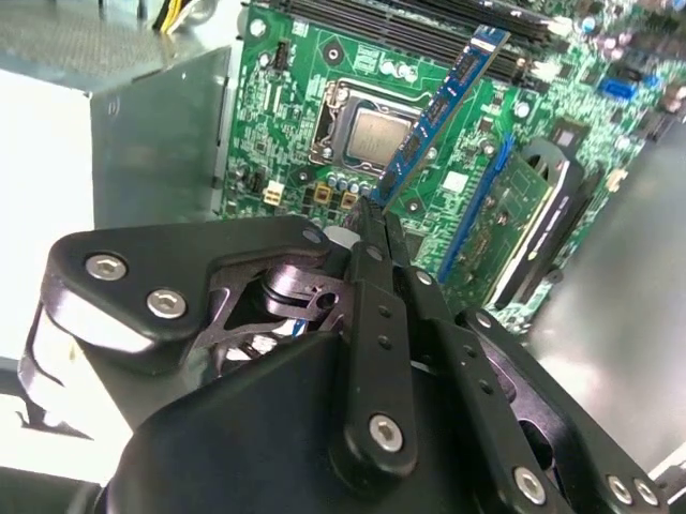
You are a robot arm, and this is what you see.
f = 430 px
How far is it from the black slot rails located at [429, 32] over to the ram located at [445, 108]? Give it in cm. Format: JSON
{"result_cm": 8.1}
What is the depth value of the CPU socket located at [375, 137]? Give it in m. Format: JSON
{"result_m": 0.253}
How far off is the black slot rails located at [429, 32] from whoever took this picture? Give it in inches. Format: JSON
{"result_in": 8.9}
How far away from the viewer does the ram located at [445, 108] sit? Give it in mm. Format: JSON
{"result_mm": 172}
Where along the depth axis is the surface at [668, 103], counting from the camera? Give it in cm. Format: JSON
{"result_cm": 23.3}
